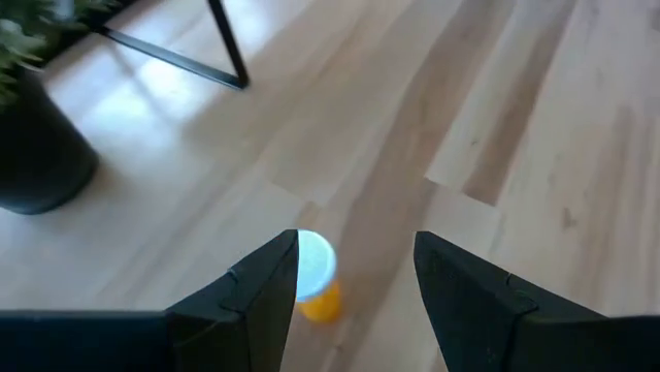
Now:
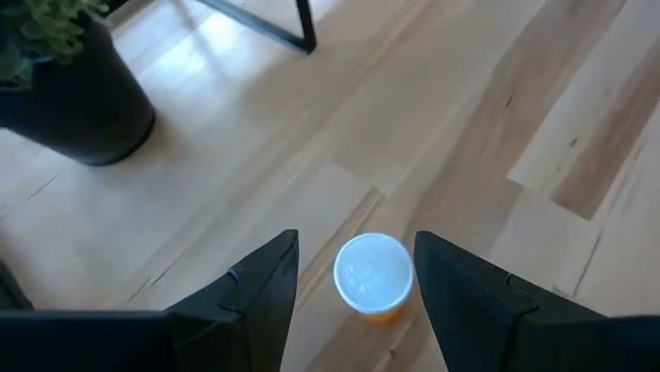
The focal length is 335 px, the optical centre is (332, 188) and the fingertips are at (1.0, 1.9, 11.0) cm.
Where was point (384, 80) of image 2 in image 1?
[312, 106]
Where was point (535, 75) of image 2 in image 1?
[439, 90]
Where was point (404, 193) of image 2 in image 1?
[337, 203]
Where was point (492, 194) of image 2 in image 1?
[412, 194]
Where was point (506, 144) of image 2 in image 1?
[422, 149]
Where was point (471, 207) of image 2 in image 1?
[396, 207]
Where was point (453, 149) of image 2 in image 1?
[377, 159]
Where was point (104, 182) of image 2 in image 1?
[42, 228]
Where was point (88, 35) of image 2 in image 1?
[20, 85]
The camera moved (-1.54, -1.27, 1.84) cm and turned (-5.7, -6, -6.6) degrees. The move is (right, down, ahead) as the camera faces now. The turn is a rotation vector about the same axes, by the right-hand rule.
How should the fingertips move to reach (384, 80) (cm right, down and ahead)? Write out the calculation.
Match in image 1: (312, 106)
Lens distortion: small
Corrected for the turn = (312, 106) rotated by (5.7, 6, 6.6) degrees = (359, 70)
Shift in x = 359 - 384 = -25 px
Pixels from centre = 359 - 332 = 27 px
Depth = (focal length * move right - pixels from centre * move ahead) / shift = (335 * (-1.54) - 27 * 1.84) / (-25) = (-515.9 - 49.68) / (-25) = -565.58 / (-25) = 22.6 cm
Right of the camera = (x - centre x) * depth / focal length = (384 - 332) * 22.6 / 335 = 3.5 cm
Down from the camera = (y - centre y) * depth / focal length = (80 - 188) * 22.6 / 335 = -7.3 cm
From the fingertips = (right, down, depth) - fingertips = (3.5, -7.3, 22.6) - (1.0, 1.9, 11.0) = (2.5, -9.2, 11.6) cm
Between the fingers? no
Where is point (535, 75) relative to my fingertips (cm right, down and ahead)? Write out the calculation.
Match in image 1: (439, 90)
Lens distortion: small
Corrected for the turn = (439, 90) rotated by (5.7, 6, 6.6) degrees = (497, 64)
Shift in x = 497 - 535 = -38 px
Pixels from centre = 497 - 332 = 165 px
Depth = (focal length * move right - pixels from centre * move ahead) / shift = (335 * (-1.54) - 165 * 1.84) / (-38) = (-515.9 - 303.6) / (-38) = -819.5 / (-38) = 21.6 cm
Right of the camera ~ 13.3 cm
Down from the camera ~ -7.4 cm
From the fingertips = (right, down, depth) - fingertips = (13.3, -7.4, 21.6) - (1.0, 1.9, 11.0) = (12.3, -9.3, 10.6) cm
Between the fingers? no
